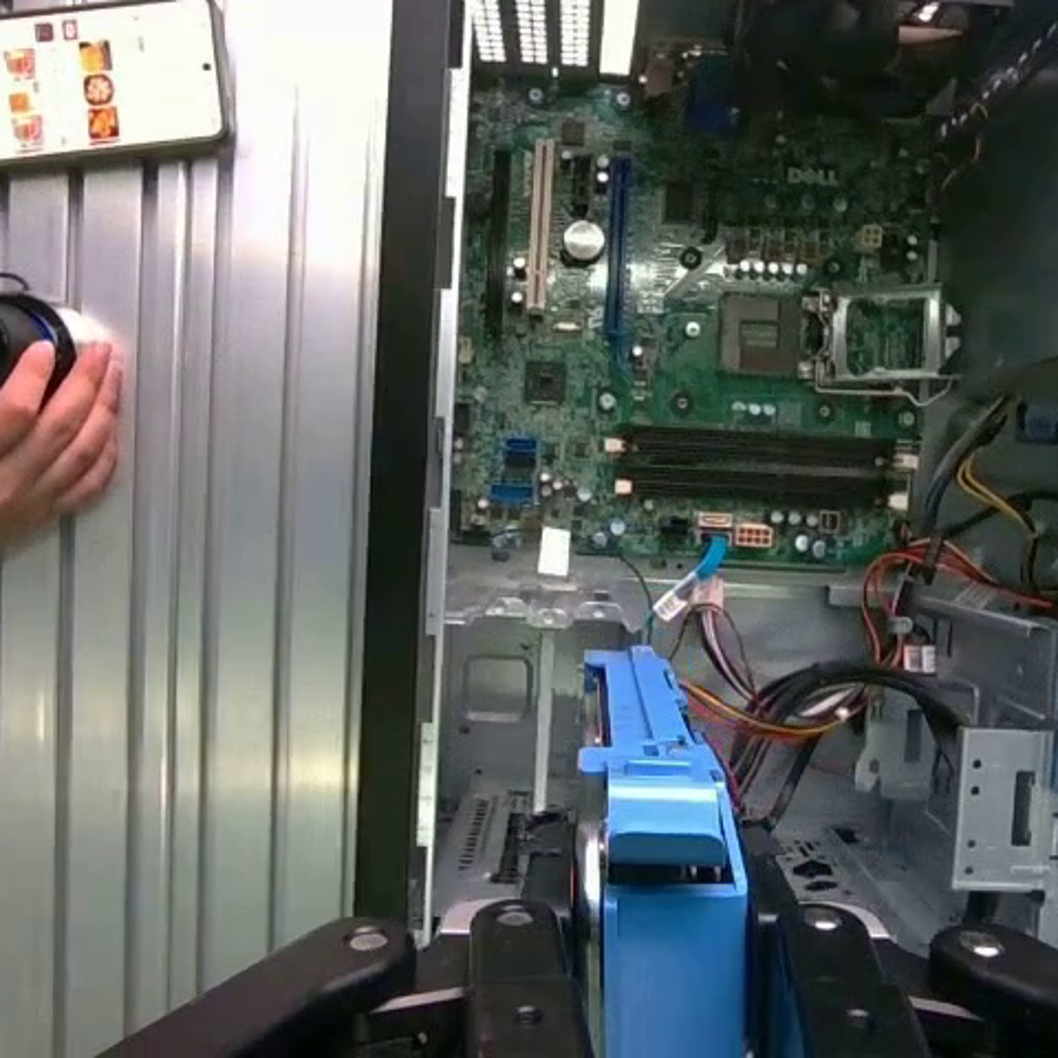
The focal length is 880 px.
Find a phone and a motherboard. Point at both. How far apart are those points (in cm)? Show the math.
Phone: pixel (49, 87), depth ≈ 45.1 cm
Motherboard: pixel (706, 318), depth ≈ 45.6 cm
Gap in the image plane ≈ 36.5 cm
Depth gap = 45.6 - 45.1 = 0.5 cm
Straight-line distance = √(gap in the image plane² + depth gap²) = √(36.5² + 0.5²) = 36.5 cm
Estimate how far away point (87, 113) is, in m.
0.452
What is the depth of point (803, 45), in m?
0.348
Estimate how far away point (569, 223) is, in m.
0.450
